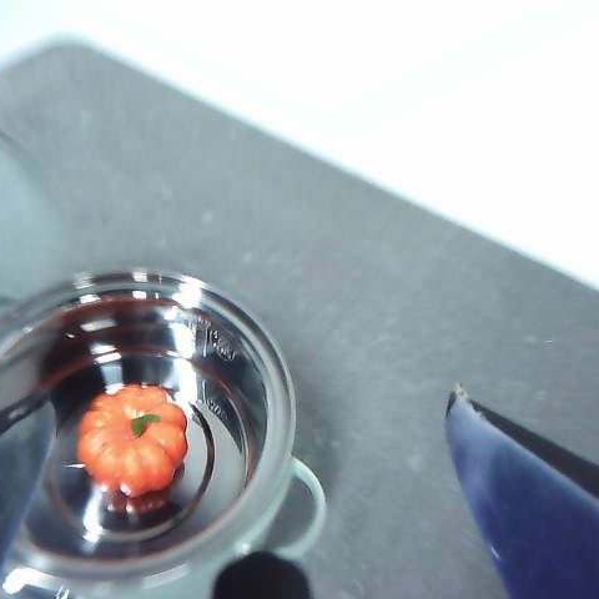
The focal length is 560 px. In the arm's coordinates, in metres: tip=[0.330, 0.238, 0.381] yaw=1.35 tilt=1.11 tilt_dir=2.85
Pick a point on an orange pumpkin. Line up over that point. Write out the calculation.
Orange pumpkin: pixel (134, 439)
Spot straight below the gripper: below the image
Error right in the image ≈ -0.045 m
Error up in the image ≈ 0.120 m
Image right, in the arm's axes = (cos(yaw), sin(yaw)) = (cos(1.35), sin(1.35)) = (0.219, 0.976)
Image up, in the arm's axes = (-sin(yaw), cos(yaw)) = (-0.976, 0.219)
Move = error right * image right + error up * image up = -0.045 * (0.219, 0.976) + 0.120 * (-0.976, 0.219) = (-0.127, -0.018) m
Goal = tip + move = (0.330, 0.238) + (-0.127, -0.018) = (0.203, 0.220) m
Length of the move = sqrt((-0.127)^2 + (-0.018)^2) = 0.128 m
Lined up to begin with (within 0.02 m)? 0.128 >= 0.02, so no
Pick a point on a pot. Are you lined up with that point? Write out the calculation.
Pot: pixel (271, 362)
Spot straight below the gripper: below the image
Error right in the image ≈ 0.048 m
Error up in the image ≈ 0.173 m
Image right, in the arm's axes = (cos(yaw), sin(yaw)) = (cos(1.35), sin(1.35)) = (0.219, 0.976)
Image up, in the arm's axes = (-sin(yaw), cos(yaw)) = (-0.976, 0.219)
Move = error right * image right + error up * image up = 0.048 * (0.219, 0.976) + 0.173 * (-0.976, 0.219) = (-0.158, 0.085) m
Goal = tip + move = (0.330, 0.238) + (-0.158, 0.085) = (0.172, 0.323) m
Length of the move = sqrt((-0.158)^2 + 0.085^2) = 0.179 m
Lined up (within 0.02 m)? 0.179 >= 0.02, so no
